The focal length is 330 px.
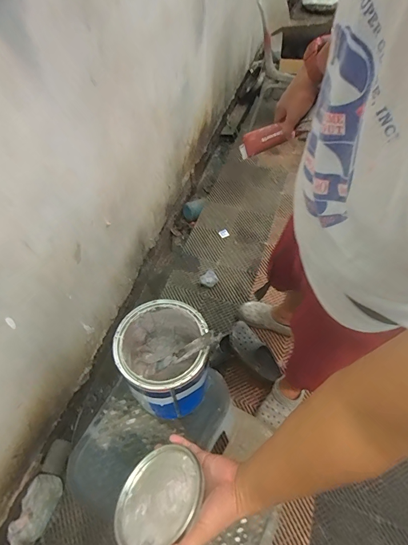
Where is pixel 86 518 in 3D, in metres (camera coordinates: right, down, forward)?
(-0.384, 0.802, 1.077)

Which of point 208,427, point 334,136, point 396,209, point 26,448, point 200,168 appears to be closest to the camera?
point 396,209

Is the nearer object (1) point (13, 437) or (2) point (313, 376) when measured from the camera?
(2) point (313, 376)

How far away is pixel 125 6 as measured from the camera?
1018mm

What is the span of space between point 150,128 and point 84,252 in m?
0.638

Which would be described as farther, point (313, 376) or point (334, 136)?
point (313, 376)

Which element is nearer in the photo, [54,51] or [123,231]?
[54,51]

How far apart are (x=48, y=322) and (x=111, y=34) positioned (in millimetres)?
914

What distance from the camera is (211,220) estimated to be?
1812mm

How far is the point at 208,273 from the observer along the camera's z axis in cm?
156.5

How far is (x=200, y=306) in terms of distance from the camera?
4.930ft

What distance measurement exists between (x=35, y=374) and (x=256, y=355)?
0.776m

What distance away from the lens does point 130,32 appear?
3.585 ft

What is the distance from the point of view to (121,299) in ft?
5.118

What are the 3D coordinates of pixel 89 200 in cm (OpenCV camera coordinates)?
(-39.0, -24.4, 112.2)

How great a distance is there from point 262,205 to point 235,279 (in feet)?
1.705

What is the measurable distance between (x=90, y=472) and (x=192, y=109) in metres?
1.740

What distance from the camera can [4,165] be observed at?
75.9cm

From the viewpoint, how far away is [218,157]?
247.7 cm

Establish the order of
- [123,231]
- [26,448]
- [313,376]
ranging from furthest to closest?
[123,231], [26,448], [313,376]

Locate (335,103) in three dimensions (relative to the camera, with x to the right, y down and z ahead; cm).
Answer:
(12.3, -15.8, 30.9)

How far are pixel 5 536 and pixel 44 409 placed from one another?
474mm

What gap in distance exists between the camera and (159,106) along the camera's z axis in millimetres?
1437
